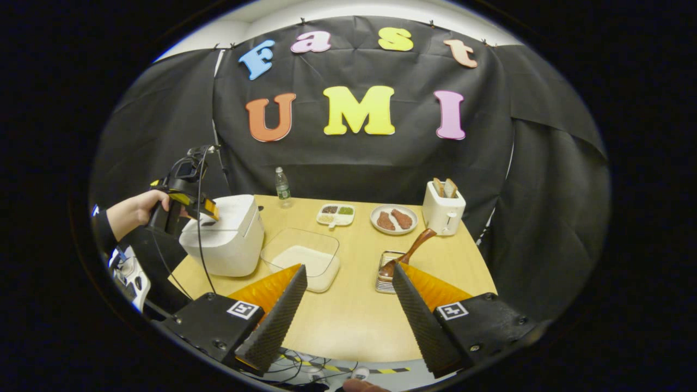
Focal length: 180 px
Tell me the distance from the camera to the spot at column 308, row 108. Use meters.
0.763 metres

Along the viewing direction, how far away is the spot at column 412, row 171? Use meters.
0.864 metres

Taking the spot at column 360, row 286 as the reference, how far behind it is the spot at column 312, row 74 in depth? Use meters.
0.247 metres

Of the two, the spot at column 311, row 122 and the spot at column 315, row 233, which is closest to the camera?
the spot at column 315, row 233

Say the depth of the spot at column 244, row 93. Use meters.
0.684 metres

